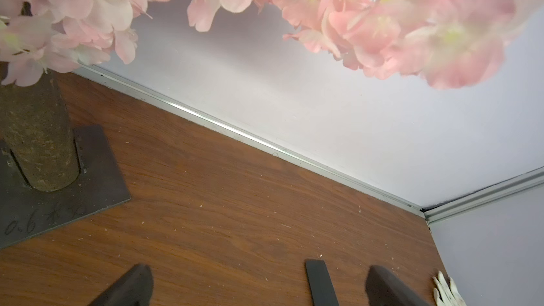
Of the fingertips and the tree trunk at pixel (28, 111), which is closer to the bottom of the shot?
The fingertips are nearer the bottom of the shot than the tree trunk at pixel (28, 111).
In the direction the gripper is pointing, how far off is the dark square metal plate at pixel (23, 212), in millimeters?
Approx. 139 millimeters.
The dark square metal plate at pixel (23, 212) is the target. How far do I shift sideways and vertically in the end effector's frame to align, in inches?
It's 11.4 inches left and 4.2 inches down in the gripper's frame.
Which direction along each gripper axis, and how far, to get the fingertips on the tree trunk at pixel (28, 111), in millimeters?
In the gripper's frame, the offset from the fingertips to the tree trunk at pixel (28, 111) is 195 millimeters left, 26 millimeters up and 113 millimeters forward.
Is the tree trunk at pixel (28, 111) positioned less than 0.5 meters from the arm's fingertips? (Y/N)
Y
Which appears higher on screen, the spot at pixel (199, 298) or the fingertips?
In the photo, the fingertips appear higher than the spot at pixel (199, 298).
